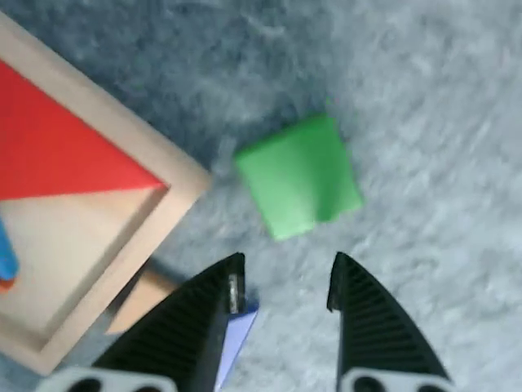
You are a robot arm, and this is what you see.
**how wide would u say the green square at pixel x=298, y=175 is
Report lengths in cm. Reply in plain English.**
My estimate is 3.5 cm.

